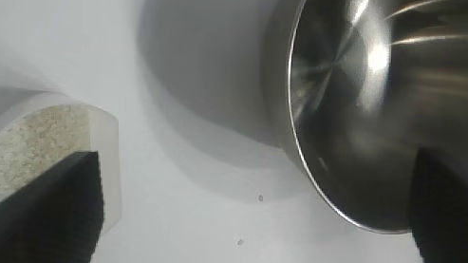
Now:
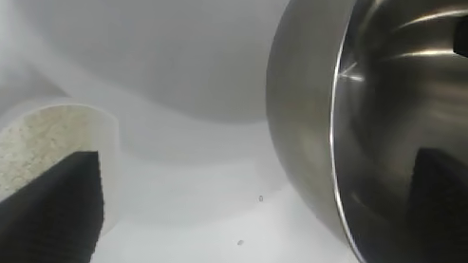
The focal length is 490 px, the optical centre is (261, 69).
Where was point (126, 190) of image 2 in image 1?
[127, 190]
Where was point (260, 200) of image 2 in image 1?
[261, 199]
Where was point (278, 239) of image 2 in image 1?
[281, 239]
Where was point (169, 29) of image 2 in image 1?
[170, 28]
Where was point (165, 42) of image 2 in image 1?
[166, 40]
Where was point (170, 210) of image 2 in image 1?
[171, 210]
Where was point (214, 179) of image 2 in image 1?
[215, 179]
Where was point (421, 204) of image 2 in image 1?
on the gripper
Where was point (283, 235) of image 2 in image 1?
[285, 235]
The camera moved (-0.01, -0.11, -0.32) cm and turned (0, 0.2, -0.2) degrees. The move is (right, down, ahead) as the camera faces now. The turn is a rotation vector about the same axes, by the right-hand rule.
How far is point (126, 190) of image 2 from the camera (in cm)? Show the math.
Same point in image 1: (127, 190)
Lens distortion: small
Without the rotation = (127, 190) rotated by (0, -0.2, 0.2) degrees = (125, 190)
Shift in x = 125 - 126 = -1 px, too small to triangulate
Estimated depth ≈ 33.7 cm
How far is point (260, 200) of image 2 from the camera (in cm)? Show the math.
Same point in image 1: (261, 199)
Lens distortion: small
Without the rotation = (261, 199) rotated by (0, -0.2, 0.2) degrees = (259, 199)
Shift in x = 259 - 260 = -1 px, too small to triangulate
Estimated depth ≈ 39.4 cm
